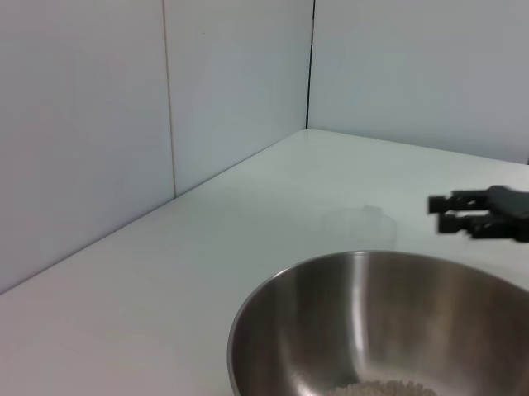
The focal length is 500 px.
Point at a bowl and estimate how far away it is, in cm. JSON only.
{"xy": [340, 319], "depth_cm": 39.7}
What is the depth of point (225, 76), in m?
0.714
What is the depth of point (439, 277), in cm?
39.1
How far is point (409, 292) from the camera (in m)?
0.398
